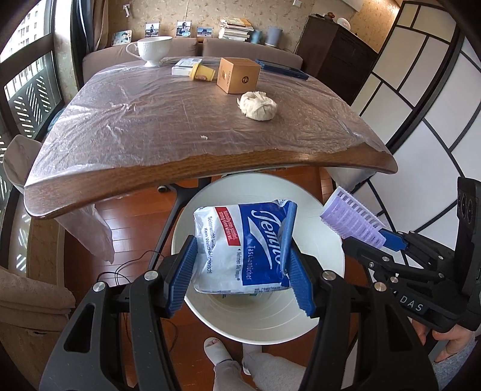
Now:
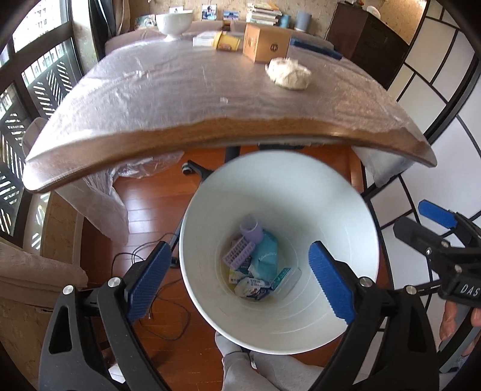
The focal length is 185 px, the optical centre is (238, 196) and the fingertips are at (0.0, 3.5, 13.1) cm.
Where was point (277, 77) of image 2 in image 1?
[248, 111]
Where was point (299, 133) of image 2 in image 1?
[265, 164]
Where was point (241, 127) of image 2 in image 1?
[219, 162]
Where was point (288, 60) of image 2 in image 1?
[257, 93]
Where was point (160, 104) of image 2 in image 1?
[151, 141]
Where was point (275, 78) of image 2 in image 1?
[245, 112]
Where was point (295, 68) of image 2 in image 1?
[263, 103]
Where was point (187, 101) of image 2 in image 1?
[174, 138]
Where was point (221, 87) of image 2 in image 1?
[200, 123]
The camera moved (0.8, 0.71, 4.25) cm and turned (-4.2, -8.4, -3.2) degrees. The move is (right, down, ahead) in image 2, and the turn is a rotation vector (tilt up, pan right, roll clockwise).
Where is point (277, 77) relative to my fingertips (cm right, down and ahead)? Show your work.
Same point in image 1: (248, 111)
Lens distortion: too large to triangulate
Estimated depth ~ 18.0 cm
Right of the camera ~ 4.6 cm
Down from the camera ~ -13.9 cm
From the fingertips = (right, down, depth) - fingertips = (4.6, -13.9, 18.0) - (0.0, 3.5, 13.1) = (4.6, -17.4, 4.9) cm
Would closing now pinch that exact spot? no
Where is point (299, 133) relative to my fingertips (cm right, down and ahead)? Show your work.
Same point in image 1: (265, 164)
Lens distortion: too large to triangulate
Estimated depth ~ 14.9 cm
Right of the camera ~ 5.3 cm
Down from the camera ~ -5.5 cm
From the fingertips = (right, down, depth) - fingertips = (5.3, -5.5, 14.9) - (0.0, 3.5, 13.1) = (5.3, -9.0, 1.8) cm
Would closing now pinch that exact spot? no
